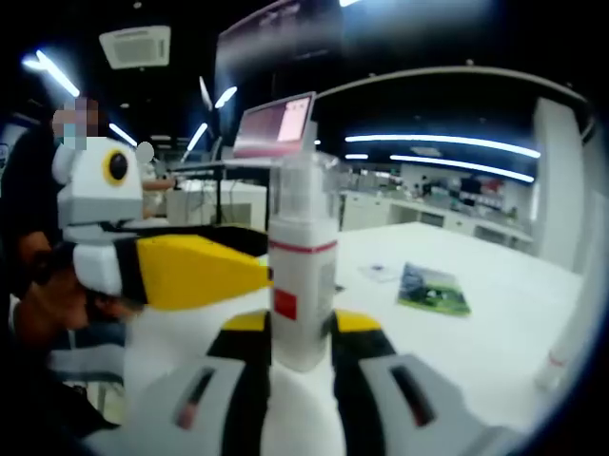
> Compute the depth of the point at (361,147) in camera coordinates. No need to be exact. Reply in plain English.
The range from the camera to the point at (361,147) is 499 cm.
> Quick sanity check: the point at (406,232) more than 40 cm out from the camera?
Yes
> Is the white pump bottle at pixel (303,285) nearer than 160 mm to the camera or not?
Yes
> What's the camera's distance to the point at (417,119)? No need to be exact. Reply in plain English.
The estimated depth of the point at (417,119) from the camera is 333 cm.
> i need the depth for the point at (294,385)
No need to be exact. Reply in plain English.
The camera sees the point at (294,385) at a depth of 11 cm.
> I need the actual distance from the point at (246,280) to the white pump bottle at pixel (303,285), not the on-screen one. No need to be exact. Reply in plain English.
The direct distance between the point at (246,280) and the white pump bottle at pixel (303,285) works out to 3 cm.
